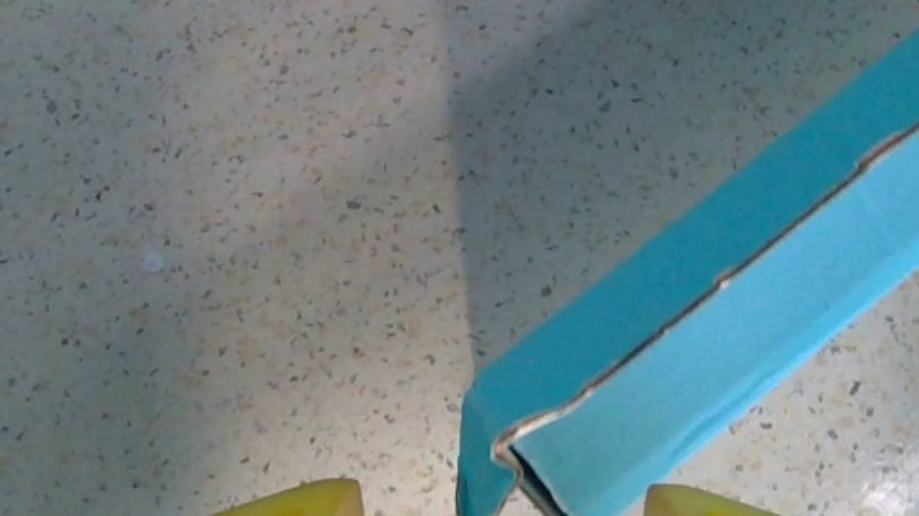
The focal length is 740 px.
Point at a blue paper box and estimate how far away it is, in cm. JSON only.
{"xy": [611, 394], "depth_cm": 11.7}
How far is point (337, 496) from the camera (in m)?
0.083
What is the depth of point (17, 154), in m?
0.264
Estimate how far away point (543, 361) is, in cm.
12.2
